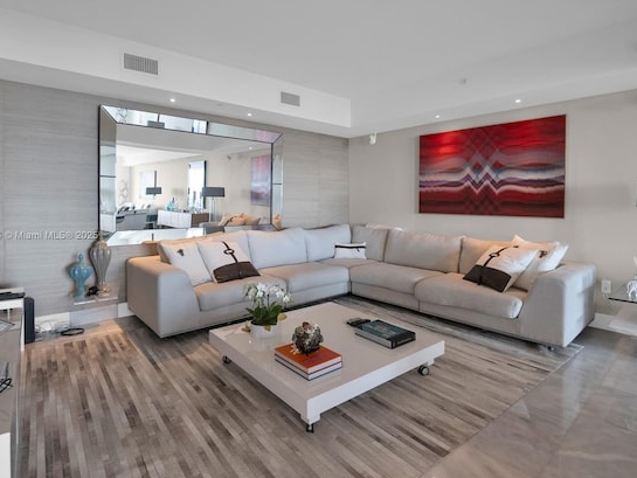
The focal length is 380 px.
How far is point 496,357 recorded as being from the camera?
3.14 metres

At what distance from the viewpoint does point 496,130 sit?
14.8 feet

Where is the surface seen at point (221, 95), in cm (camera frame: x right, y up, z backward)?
(-103, 153, -408)

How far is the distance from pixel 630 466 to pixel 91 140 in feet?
15.8

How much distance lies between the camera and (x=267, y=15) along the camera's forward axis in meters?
2.97

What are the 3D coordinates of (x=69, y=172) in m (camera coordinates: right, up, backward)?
(-2.44, 0.65, -3.79)

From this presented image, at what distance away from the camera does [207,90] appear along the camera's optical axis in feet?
13.0

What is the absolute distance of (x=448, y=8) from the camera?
9.28 ft

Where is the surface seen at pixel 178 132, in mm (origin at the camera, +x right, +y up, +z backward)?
(-1634, 1241, -4493)

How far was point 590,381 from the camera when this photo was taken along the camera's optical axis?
2731 millimetres

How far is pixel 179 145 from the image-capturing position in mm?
4549

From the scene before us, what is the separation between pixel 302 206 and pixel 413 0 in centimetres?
342

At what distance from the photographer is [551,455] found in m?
1.97

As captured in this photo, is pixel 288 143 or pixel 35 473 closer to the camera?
pixel 35 473

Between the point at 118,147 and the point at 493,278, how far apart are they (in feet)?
13.1

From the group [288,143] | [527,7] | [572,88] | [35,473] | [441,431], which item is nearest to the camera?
[35,473]

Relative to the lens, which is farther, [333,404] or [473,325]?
[473,325]

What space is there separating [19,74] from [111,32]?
2.81 feet

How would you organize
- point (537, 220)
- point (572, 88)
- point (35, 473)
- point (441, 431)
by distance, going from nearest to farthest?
point (35, 473), point (441, 431), point (572, 88), point (537, 220)

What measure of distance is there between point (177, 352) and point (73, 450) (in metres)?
1.27

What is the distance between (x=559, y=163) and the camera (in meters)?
4.01

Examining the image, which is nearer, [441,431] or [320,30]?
[441,431]

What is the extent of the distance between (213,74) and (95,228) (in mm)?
2010
